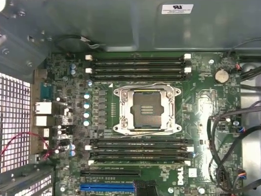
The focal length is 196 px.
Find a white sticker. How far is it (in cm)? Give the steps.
Location: (177, 9)
Endpoints: (161, 9), (192, 9)
Size in the image = 192 - 161 = 31 px
Real size ≈ 3.1 cm
Depth = focal length × real size / size in the image = 196 × 3.1 / 31 = 19.6 cm
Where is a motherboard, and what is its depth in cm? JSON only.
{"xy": [195, 117], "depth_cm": 29.8}
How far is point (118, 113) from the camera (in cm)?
30.2
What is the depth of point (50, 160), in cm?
30.2
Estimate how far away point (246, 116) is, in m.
0.297
